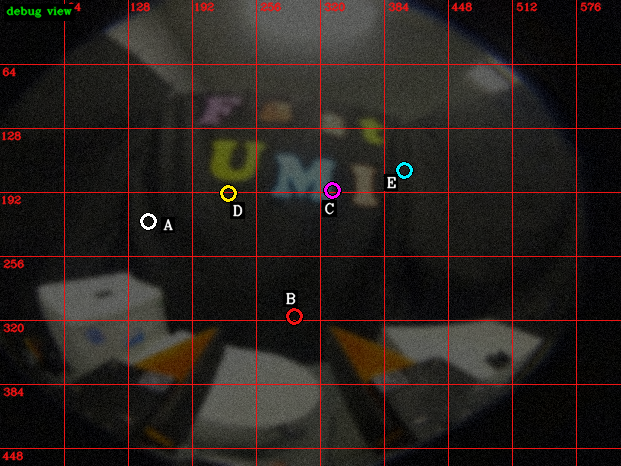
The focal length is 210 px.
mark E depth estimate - 129 cm.
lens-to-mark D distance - 108 cm.
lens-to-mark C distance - 121 cm.
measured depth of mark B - 110 cm.
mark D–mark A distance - 50 cm.
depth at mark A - 93 cm.
